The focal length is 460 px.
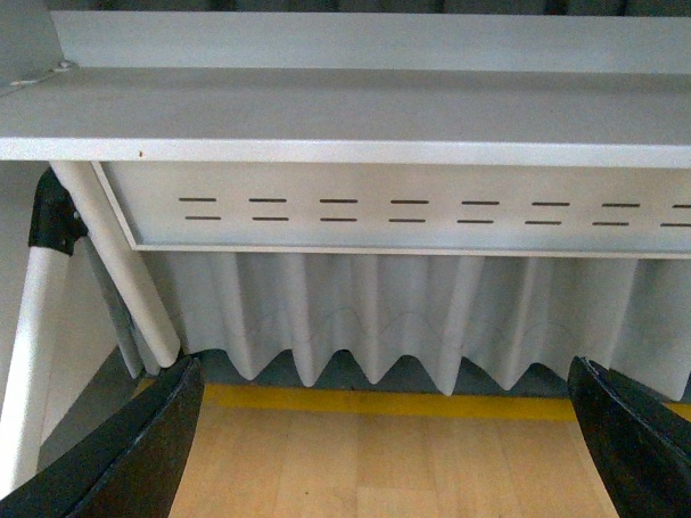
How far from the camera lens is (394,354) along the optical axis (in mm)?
807

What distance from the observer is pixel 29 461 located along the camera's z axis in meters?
0.43

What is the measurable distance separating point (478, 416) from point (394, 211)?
41.1 cm

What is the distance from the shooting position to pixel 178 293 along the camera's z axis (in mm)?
740

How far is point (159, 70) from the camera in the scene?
1.675 feet

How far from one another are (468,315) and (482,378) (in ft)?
0.55

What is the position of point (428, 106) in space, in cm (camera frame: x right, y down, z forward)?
(8.0, -14.6, 43.9)

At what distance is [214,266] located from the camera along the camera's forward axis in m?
0.68

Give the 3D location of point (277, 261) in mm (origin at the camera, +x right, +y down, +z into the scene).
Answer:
(-109, 4, 726)

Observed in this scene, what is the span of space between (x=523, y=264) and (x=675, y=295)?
21.8 centimetres

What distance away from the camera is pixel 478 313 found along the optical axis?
76.9cm

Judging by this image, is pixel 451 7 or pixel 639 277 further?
pixel 639 277

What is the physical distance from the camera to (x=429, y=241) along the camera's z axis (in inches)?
22.96

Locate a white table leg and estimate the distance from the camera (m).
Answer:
(117, 265), 0.557 m

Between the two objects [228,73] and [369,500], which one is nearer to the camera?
[228,73]

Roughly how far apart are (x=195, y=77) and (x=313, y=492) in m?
0.57

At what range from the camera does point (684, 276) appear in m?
0.65

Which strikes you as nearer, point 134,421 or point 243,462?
point 134,421
